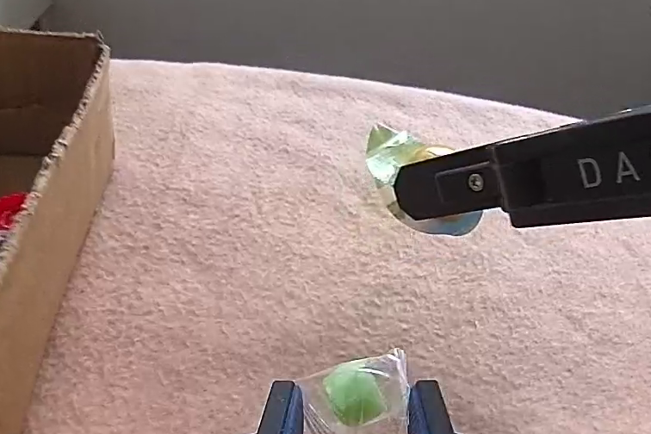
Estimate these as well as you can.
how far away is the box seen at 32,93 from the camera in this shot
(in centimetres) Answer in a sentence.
The box seen at 32,93 has a depth from the camera of 20.1 cm.
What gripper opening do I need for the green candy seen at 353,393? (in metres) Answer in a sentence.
The real-world width of the green candy seen at 353,393 is close to 0.016 m.
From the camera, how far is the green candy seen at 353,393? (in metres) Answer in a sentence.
From the lens, the green candy seen at 353,393 is about 0.156 m away.
